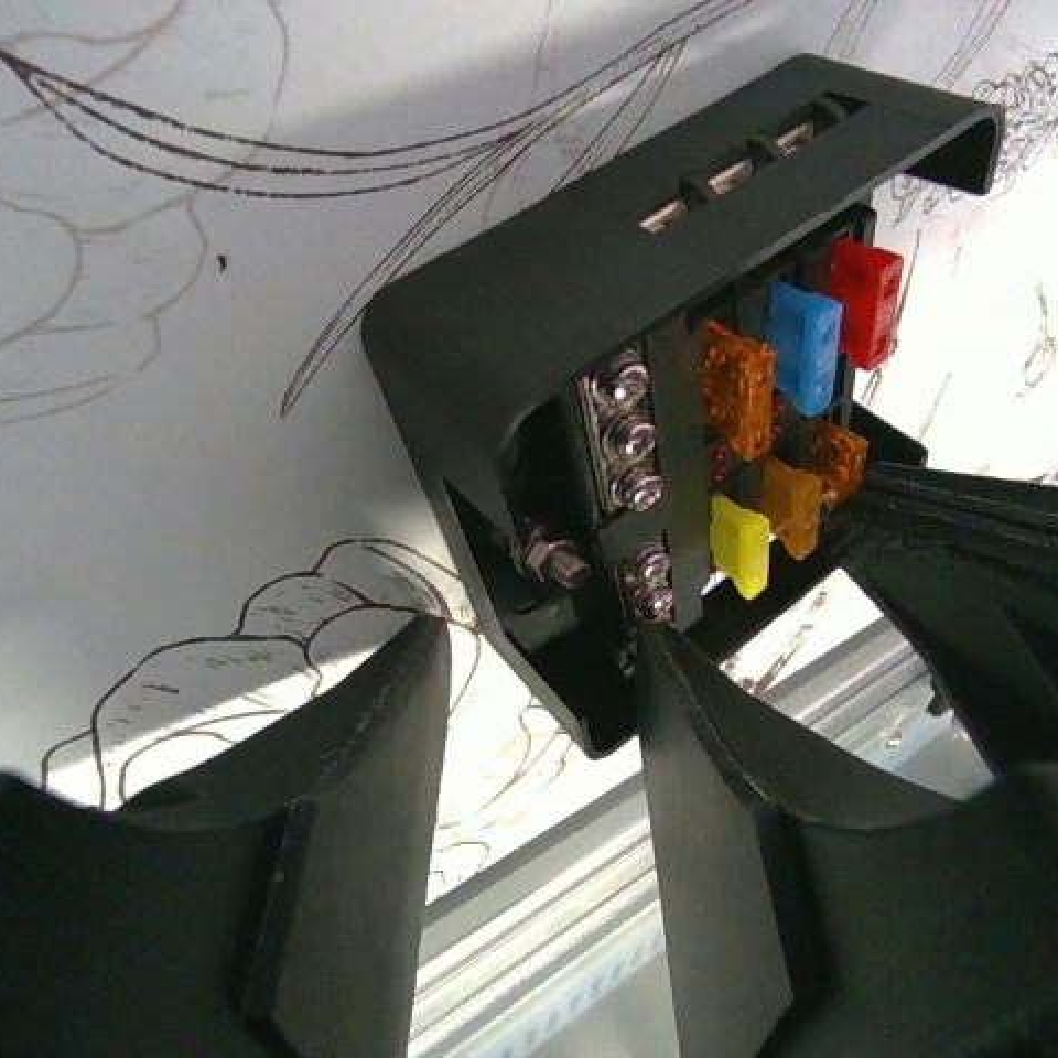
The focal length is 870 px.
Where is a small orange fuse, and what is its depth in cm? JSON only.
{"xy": [737, 384], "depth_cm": 12.0}
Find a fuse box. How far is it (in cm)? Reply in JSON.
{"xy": [576, 353], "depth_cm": 9.7}
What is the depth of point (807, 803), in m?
0.071
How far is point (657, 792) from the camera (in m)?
0.125
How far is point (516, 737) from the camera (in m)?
0.201
